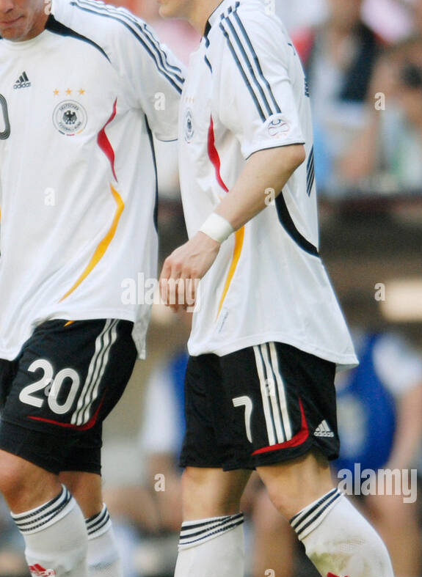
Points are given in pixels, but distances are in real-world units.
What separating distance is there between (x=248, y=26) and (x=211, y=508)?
1277 millimetres

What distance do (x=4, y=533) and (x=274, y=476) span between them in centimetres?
993

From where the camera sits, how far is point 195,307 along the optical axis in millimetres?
7610

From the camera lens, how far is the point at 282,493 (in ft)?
23.6

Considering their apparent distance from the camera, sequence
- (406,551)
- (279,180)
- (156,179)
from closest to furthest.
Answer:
(279,180) < (156,179) < (406,551)

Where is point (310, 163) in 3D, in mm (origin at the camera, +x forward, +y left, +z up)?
(7620, -263, 329)

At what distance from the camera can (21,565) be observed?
16526mm

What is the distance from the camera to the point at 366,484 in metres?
16.2

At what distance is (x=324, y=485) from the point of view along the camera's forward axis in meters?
7.21

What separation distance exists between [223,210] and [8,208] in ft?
4.40

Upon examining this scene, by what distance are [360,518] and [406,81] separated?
1066 cm

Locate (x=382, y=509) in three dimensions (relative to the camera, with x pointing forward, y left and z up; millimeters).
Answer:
(15824, -942, -1212)

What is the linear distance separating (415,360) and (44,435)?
9157mm

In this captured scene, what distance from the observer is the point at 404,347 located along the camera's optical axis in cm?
1680

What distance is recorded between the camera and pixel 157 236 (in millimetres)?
8267

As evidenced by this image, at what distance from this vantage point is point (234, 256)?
291 inches

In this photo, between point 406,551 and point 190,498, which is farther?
point 406,551

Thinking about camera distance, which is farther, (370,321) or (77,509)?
(370,321)

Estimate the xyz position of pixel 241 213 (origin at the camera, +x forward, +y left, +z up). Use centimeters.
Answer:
(690, -7, 18)

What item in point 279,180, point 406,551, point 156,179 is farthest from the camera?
point 406,551

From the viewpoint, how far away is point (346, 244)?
17.3 m

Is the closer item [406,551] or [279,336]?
[279,336]

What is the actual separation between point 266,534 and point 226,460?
8450 mm
